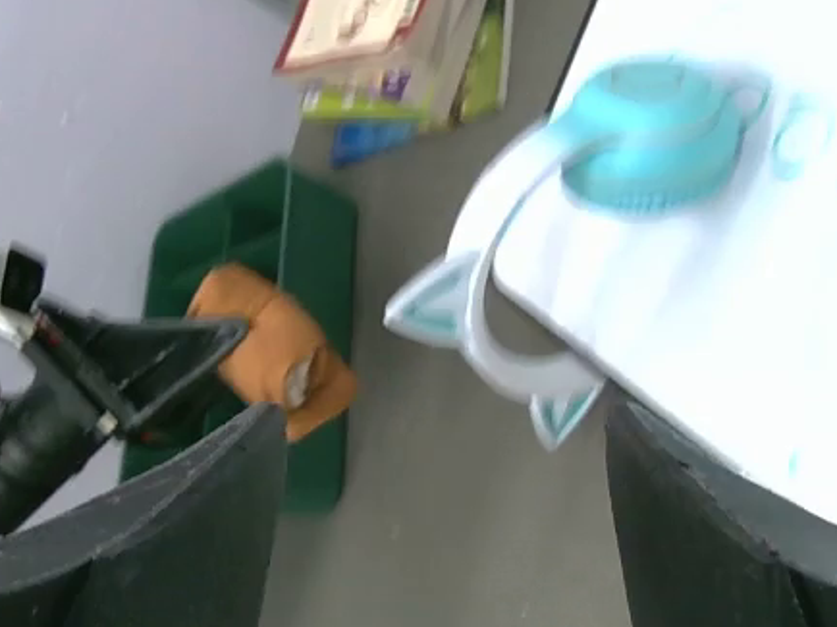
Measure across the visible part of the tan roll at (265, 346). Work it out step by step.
True size ≈ 11.5 cm
Edges: (200, 282), (334, 415)
Size in the image = √((334 - 200)² + (415 - 282)²) = 189 px
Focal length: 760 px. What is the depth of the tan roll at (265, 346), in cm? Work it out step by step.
Depth = focal length · true size / size in the image = 760 · 11.5 / 189 = 46.2 cm
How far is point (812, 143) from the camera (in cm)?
35.0
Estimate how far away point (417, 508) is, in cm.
55.6
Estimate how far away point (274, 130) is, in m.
0.869
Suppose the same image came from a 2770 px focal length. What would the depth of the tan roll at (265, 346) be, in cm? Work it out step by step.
Depth = focal length · true size / size in the image = 2770 · 11.5 / 189 = 168.5 cm
